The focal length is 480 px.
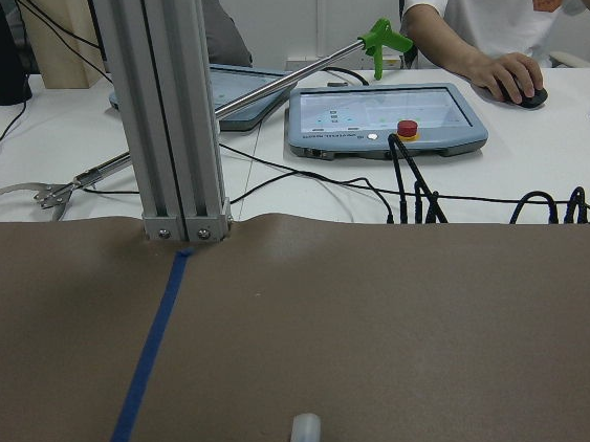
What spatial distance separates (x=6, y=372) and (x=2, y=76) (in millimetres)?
792

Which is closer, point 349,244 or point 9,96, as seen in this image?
point 349,244

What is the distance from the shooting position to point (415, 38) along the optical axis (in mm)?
1140

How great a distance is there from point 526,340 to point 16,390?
0.323 metres

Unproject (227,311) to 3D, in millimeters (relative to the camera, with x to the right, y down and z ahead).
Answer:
(-47, 64, 343)

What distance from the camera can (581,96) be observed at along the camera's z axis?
898 mm

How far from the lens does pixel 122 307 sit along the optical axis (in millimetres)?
350

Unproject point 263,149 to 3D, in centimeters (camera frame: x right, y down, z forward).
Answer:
(-5.0, -11.4, 76.4)

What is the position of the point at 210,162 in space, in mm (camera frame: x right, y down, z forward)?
(-63, -43, 361)

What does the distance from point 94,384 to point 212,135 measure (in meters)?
0.183

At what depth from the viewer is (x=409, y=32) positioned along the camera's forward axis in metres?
1.166

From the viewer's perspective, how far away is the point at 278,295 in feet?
1.166

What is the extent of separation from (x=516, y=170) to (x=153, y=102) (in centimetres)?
54.7

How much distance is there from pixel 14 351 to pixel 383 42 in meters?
0.833

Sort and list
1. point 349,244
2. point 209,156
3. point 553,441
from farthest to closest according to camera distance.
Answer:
1. point 349,244
2. point 209,156
3. point 553,441

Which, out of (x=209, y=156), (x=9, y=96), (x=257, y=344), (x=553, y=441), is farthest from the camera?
(x=9, y=96)

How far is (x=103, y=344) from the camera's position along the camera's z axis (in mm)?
323

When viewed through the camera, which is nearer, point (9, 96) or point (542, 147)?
point (542, 147)

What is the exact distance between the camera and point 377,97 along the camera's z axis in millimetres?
843

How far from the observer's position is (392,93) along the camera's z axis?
33.58 inches

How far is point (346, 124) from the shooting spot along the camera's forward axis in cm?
76.3

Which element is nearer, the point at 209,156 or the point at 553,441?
the point at 553,441

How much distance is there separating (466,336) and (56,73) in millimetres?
960
